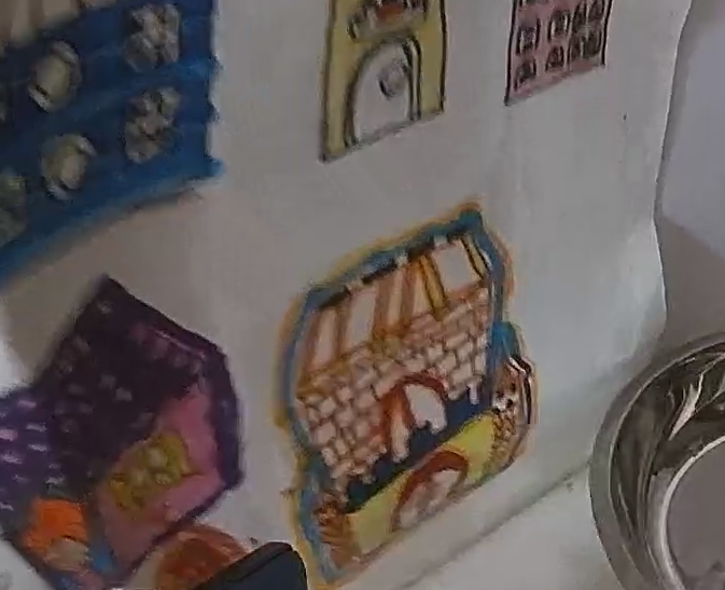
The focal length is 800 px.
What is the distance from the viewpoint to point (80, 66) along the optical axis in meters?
0.131

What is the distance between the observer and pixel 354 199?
0.179 m

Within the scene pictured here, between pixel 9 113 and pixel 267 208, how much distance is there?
60 millimetres

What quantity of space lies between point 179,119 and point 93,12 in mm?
28

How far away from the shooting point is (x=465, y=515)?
0.244 m

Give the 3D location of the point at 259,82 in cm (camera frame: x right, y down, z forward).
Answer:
(-2.1, -4.1, 15.2)

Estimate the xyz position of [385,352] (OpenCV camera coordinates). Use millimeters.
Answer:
(6, 14, 203)

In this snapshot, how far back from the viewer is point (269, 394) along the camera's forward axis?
18.7cm

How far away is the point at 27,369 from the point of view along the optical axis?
14.7cm

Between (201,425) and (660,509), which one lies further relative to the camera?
(660,509)

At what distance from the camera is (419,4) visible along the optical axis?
16.4cm

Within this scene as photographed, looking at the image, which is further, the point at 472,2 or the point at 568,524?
the point at 568,524

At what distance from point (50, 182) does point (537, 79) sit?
0.391 ft

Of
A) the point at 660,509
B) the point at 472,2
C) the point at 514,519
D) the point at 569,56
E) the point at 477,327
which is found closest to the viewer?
the point at 472,2

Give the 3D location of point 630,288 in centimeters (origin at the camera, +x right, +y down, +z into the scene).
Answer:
(8.5, -0.3, 24.8)

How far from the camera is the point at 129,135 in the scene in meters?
0.142

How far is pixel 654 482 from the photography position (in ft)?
0.809

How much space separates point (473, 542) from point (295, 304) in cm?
11.7

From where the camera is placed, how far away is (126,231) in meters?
0.149

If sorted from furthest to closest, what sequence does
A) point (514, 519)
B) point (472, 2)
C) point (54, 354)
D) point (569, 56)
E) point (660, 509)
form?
point (514, 519)
point (660, 509)
point (569, 56)
point (472, 2)
point (54, 354)

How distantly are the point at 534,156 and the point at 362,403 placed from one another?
77 mm

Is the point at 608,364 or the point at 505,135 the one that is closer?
the point at 505,135
